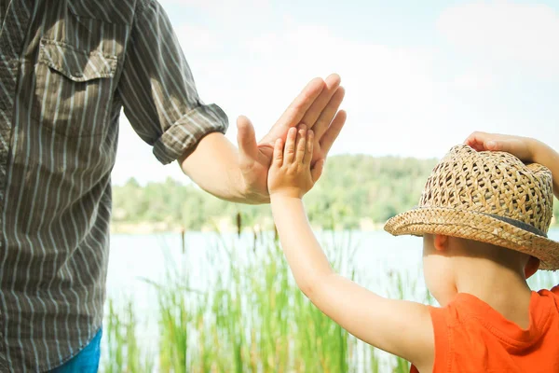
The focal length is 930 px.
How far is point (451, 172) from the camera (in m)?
1.30
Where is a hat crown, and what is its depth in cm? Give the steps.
Pixel: (491, 186)
Edge pixels: (430, 175), (552, 198)
Size in the image = √((552 − 430)² + (198 − 175)²) = 124 px
Actual size ≈ 17.1 cm
Depth = focal length × actual size ÷ size in the image = 930 × 17.1 ÷ 124 = 128.3 cm
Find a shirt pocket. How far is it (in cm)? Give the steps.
Pixel: (73, 89)
Edge pixels: (67, 44), (79, 136)
Size in the image = √((79 − 67)² + (136 − 44)²) = 93 px
Actual size ≈ 13.5 cm
Depth = focal length × actual size ÷ size in the image = 930 × 13.5 ÷ 93 = 135.0 cm
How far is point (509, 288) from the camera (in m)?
1.25
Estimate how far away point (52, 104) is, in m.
1.34
